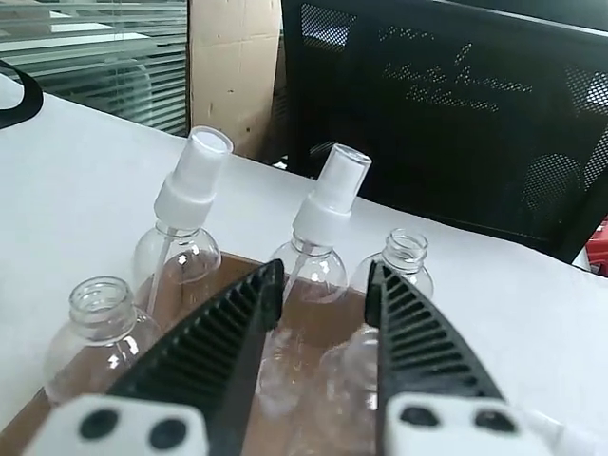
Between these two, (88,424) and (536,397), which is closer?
(88,424)

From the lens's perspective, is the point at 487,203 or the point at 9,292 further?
the point at 487,203

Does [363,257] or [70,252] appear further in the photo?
[363,257]

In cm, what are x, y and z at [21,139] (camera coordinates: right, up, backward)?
(-30.9, 9.4, -45.2)

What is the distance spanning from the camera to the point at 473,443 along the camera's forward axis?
2.81 inches

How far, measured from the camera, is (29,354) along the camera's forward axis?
24.1 centimetres

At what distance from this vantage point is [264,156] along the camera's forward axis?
1637 mm

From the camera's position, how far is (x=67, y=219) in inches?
13.83

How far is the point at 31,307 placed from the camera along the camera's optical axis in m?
0.270

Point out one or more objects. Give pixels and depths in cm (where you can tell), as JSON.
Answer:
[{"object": "capped bottles", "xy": [185, 237], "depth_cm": 19.9}, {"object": "dark mesh chair", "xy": [457, 104]}]

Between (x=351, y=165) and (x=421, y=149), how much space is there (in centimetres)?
40.3

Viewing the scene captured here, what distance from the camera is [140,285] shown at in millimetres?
214

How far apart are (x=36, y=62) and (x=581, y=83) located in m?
0.937

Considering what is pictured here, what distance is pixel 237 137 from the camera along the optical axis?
139.1cm

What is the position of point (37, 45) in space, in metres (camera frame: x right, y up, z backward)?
(-0.546, 0.361, -0.841)

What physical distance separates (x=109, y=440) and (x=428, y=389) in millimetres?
58

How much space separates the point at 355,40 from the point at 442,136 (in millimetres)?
158

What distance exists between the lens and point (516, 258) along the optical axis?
0.446m
